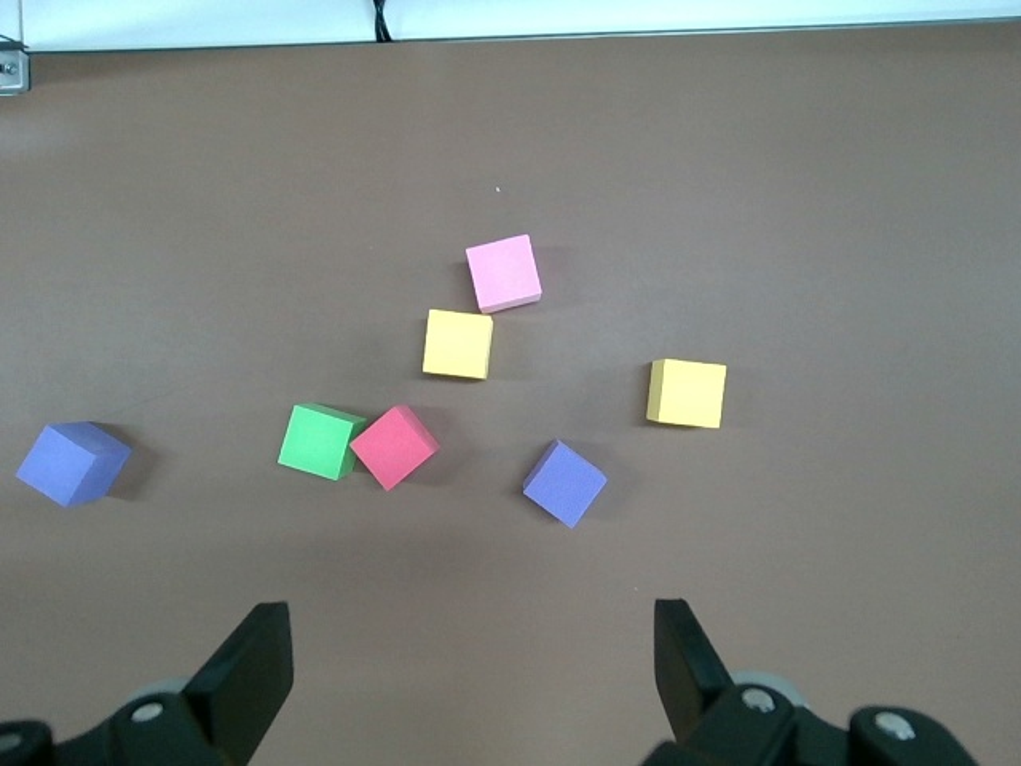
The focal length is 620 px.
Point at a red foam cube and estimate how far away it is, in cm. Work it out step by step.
Location: (394, 446)
Endpoints: (375, 422), (414, 469)
Size in pixels = √((414 − 375)² + (469 − 422)²) = 61 px
Real size ≈ 5.9 cm
Depth = focal length × real size ÷ size in pixels = 620 × 5.9 ÷ 61 = 60.0 cm
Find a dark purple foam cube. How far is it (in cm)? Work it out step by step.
Location: (72, 463)
Endpoints: (51, 499), (97, 426)
Size in pixels = √((97 − 51)² + (499 − 426)²) = 86 px
Real size ≈ 8.3 cm
Depth = focal length × real size ÷ size in pixels = 620 × 8.3 ÷ 86 = 59.8 cm
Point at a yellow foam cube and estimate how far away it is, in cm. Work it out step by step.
Location: (686, 390)
Endpoints: (682, 425), (689, 361)
Size in pixels = √((689 − 682)² + (425 − 361)²) = 64 px
Real size ≈ 6.2 cm
Depth = focal length × real size ÷ size in pixels = 620 × 6.2 ÷ 64 = 60.1 cm
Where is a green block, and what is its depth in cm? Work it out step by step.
Location: (321, 431)
Endpoints: (288, 430), (352, 450)
Size in pixels = √((352 − 288)² + (450 − 430)²) = 67 px
Real size ≈ 6.5 cm
Depth = focal length × real size ÷ size in pixels = 620 × 6.5 ÷ 67 = 60.1 cm
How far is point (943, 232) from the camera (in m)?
0.650
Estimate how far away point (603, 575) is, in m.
0.661
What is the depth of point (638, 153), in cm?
65.5
